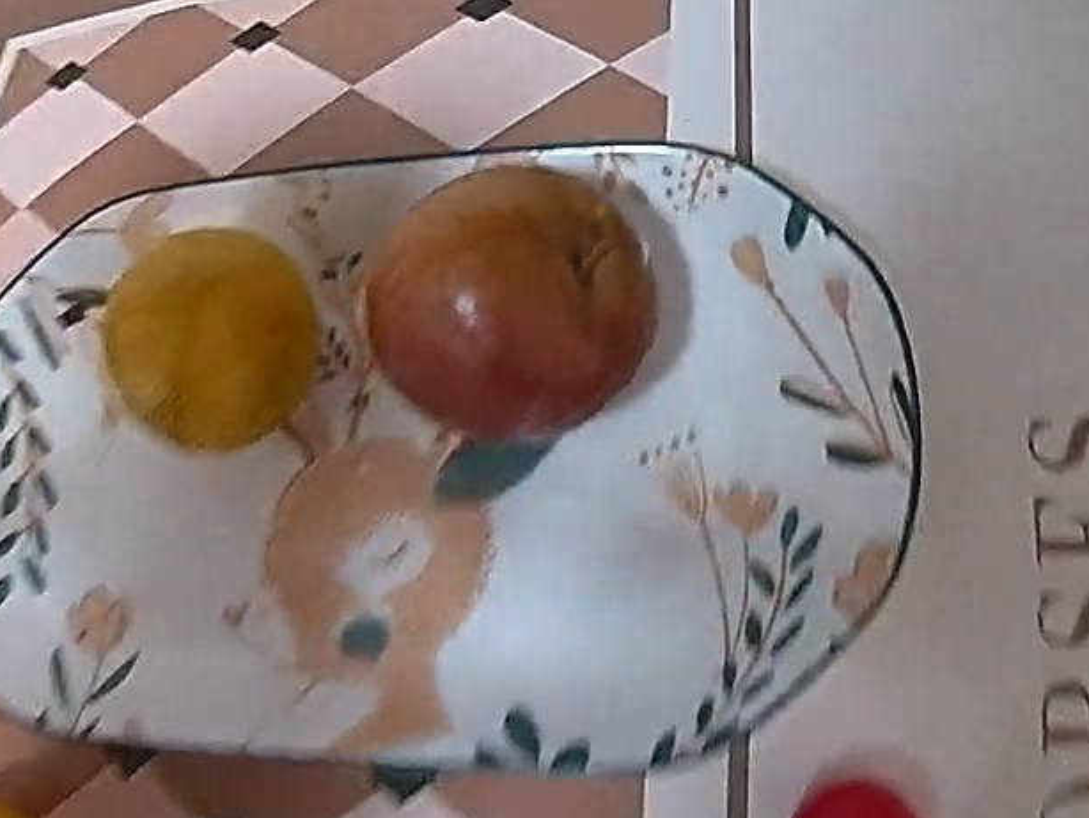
Suppose the lemon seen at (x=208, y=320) is moved to where the brownish apple now sits. Which way does it go in the image, right or left? Return JSON.
=> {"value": "right"}
Suppose the frame were flipped horizontally; would the lemon then be rightward of the brownish apple? Return JSON.
=> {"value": "yes"}
To tow the patterned white plate seen at (x=366, y=584) further from the centre of the photo, which side of it should the rope be tied to, right or left? Return JSON.
=> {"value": "left"}
